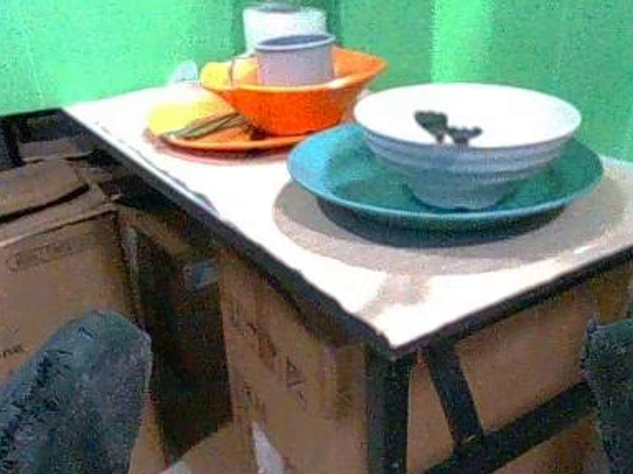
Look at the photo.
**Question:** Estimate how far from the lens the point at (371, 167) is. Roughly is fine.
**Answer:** 54cm.

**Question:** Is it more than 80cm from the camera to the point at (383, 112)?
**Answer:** Nope.

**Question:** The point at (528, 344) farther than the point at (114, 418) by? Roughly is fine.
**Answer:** 70cm.

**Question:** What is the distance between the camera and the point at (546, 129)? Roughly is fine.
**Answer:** 46cm.

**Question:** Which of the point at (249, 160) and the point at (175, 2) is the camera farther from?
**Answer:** The point at (175, 2).

